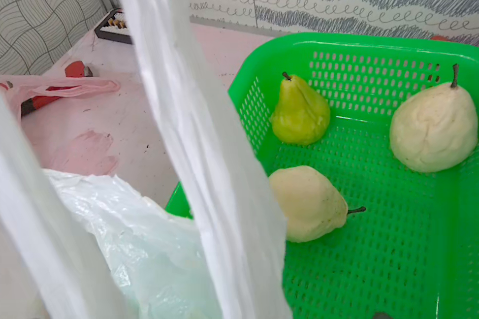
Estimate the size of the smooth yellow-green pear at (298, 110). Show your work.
Real span ~ 6.7 cm
Opposite edges: (276, 105), (330, 119)
Span in pixels = sqrt((330 - 276)**2 + (119 - 105)**2) = 56 px
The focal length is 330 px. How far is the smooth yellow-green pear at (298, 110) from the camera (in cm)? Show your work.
Depth = focal length * real span / span in pixels = 330 * 6.7 / 56 = 39.5 cm
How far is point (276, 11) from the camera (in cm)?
56.5
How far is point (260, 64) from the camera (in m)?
0.393
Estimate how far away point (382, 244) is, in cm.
32.4
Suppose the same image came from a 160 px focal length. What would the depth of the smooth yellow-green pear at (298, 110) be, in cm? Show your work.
Depth = focal length * real span / span in pixels = 160 * 6.7 / 56 = 19.1 cm
